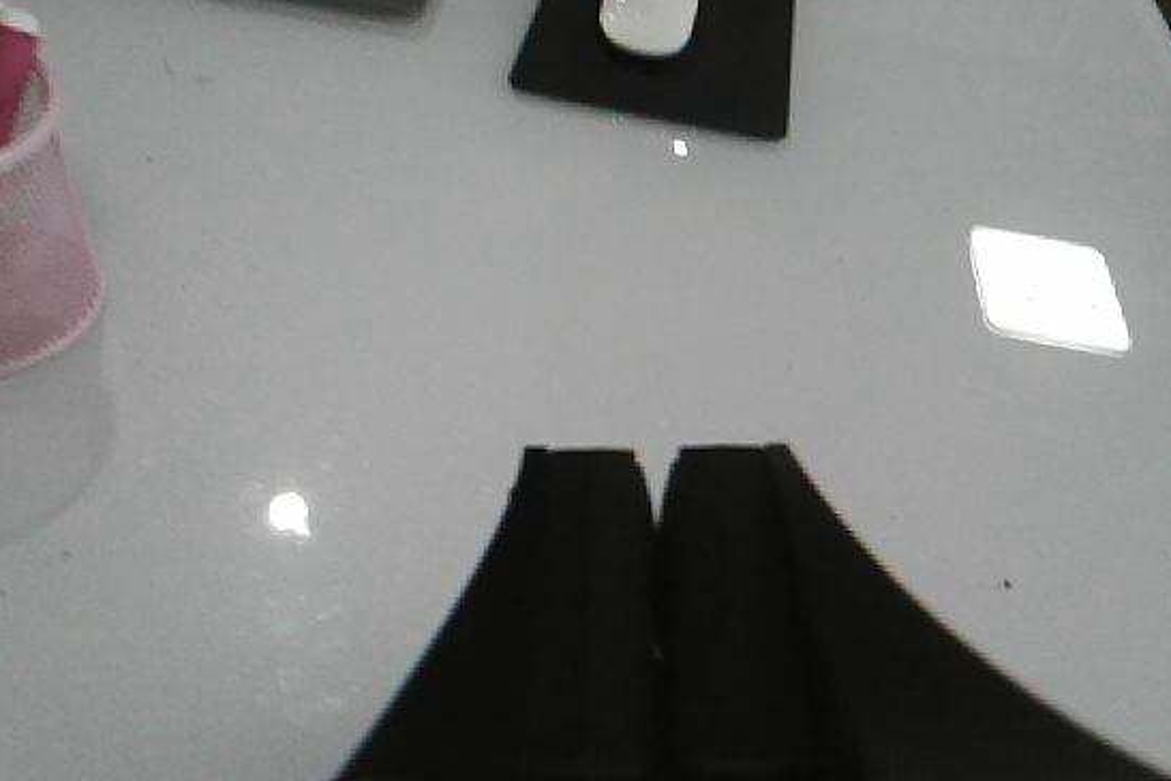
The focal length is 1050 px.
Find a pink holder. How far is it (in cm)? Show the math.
Position in the image: (31, 272)
Edge pixels: (33, 75), (33, 362)
Size in the image = 362 - 75 = 287 px
Physical size ≈ 11.2 cm
Distance = focal length · physical size / size in the image = 1050 · 11.2 / 287 = 41.0 cm
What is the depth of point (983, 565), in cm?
41.5
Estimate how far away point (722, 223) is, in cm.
54.5
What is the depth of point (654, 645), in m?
0.086
